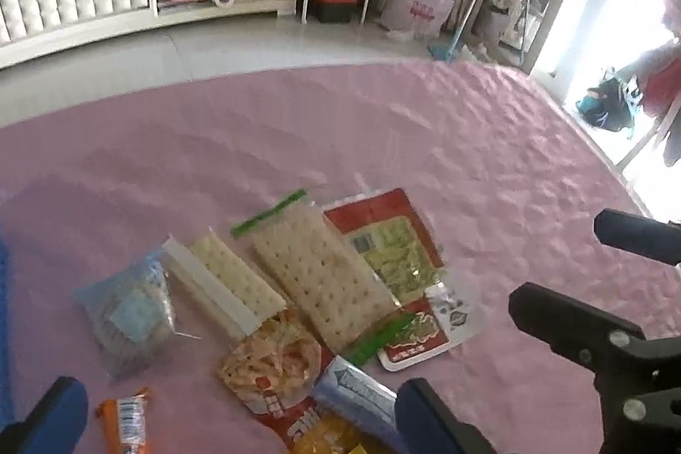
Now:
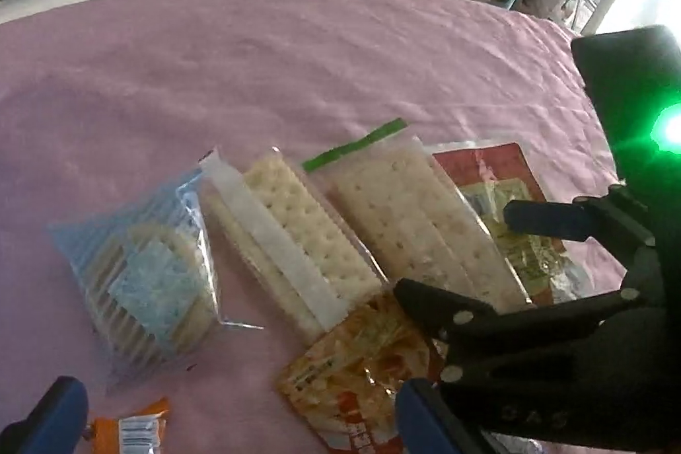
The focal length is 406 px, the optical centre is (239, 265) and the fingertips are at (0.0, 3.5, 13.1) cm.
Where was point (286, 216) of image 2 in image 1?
[219, 269]
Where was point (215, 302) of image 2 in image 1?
[170, 322]
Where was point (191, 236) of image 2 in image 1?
[156, 285]
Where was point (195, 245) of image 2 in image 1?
[159, 290]
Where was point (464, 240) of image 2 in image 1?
[345, 271]
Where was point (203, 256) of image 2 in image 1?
[163, 296]
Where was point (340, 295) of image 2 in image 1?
[256, 313]
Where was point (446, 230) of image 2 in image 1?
[332, 265]
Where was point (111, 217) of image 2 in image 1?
[109, 279]
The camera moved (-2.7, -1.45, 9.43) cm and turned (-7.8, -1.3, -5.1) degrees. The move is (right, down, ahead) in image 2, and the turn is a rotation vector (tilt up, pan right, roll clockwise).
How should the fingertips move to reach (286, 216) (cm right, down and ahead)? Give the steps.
Same point in image 1: (219, 269)
Lens distortion: small
Corrected for the turn = (219, 269) rotated by (7.8, 1.3, 5.1) degrees = (230, 212)
Parallax in x = 230 - 286 = -56 px
Pixels from centre = 230 - 239 = -9 px
Depth = (focal length * move right - pixels from centre * move ahead) / parallax = (406 * (-2.7) - (-9) * 9.43) / (-56) = (-1096.2 - (-84.87)) / (-56) = -1011.33 / (-56) = 18.1 cm
Right of the camera = (x - centre x) * depth / focal length = (286 - 239) * 18.1 / 406 = 2.1 cm
Down from the camera = (y - centre y) * depth / focal length = (216 - 265) * 18.1 / 406 = -2.2 cm
From the fingertips = (right, down, depth) - fingertips = (2.1, -2.2, 18.1) - (0.0, 3.5, 13.1) = (2.1, -5.7, 5.0) cm
Between the fingers? no
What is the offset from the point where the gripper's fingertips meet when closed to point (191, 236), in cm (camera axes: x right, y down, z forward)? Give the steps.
Same point in image 1: (156, 285)
Lens distortion: small
Corrected for the turn = (156, 285) rotated by (7.8, 1.3, 5.1) degrees = (166, 223)
Parallax in x = 166 - 191 = -25 px
Pixels from centre = 166 - 239 = -73 px
Depth = (focal length * move right - pixels from centre * move ahead) / parallax = (406 * (-2.7) - (-73) * 9.43) / (-25) = (-1096.2 - (-688.39)) / (-25) = -407.81 / (-25) = 16.3 cm
Right of the camera = (x - centre x) * depth / focal length = (191 - 239) * 16.3 / 406 = -1.9 cm
Down from the camera = (y - centre y) * depth / focal length = (236 - 265) * 16.3 / 406 = -1.2 cm
From the fingertips = (right, down, depth) - fingertips = (-1.9, -1.2, 16.3) - (0.0, 3.5, 13.1) = (-1.9, -4.7, 3.2) cm
Between the fingers? no
